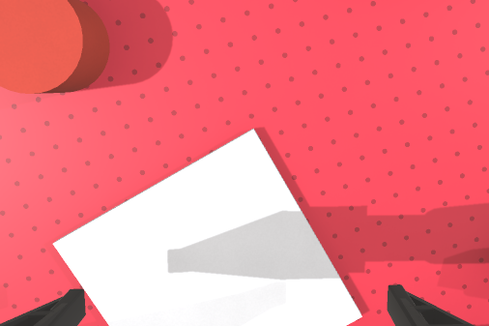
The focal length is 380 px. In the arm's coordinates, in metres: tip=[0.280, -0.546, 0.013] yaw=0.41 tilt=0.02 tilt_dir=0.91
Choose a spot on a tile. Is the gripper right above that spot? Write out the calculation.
Tile: at (211, 266)
Where the gripper would land: (241, 265)
Error right in the picture ≈ -0.014 m
Error up in the picture ≈ 0.001 m
Picture right, in the arm's axes = (cos(yaw), sin(yaw)) = (cos(0.41), sin(0.41)) = (0.917, 0.399)
Picture up, in the arm's axes = (-sin(yaw), cos(yaw)) = (-0.399, 0.917)
Move = error right · picture right + error up · picture up = -0.014 · (0.917, 0.399) + 0.001 · (-0.399, 0.917) = (-0.013, -0.005) m
Goal = tip + move = (0.280, -0.546) + (-0.013, -0.005) = (0.267, -0.551) m
Distance to move = √((-0.013)² + (-0.005)²) = 0.014 m
Lined up (within 0.02 m)? 0.014 < 0.02, so yes
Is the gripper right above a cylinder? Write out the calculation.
Cylinder: at (36, 38)
Where the gripper would land: (241, 265)
Error right in the picture ≈ -0.069 m
Error up in the picture ≈ 0.094 m
Picture right, in the arm's axes = (cos(yaw), sin(yaw)) = (cos(0.41), sin(0.41)) = (0.917, 0.399)
Picture up, in the arm's axes = (-sin(yaw), cos(yaw)) = (-0.399, 0.917)
Move = error right · picture right + error up · picture up = -0.069 · (0.917, 0.399) + 0.094 · (-0.399, 0.917) = (-0.101, 0.059) m
Goal = tip + move = (0.280, -0.546) + (-0.101, 0.059) = (0.179, -0.487) m
Distance to move = √((-0.101)² + 0.059²) = 0.117 m
Lined up (within 0.02 m)? 0.117 ≥ 0.02, so no
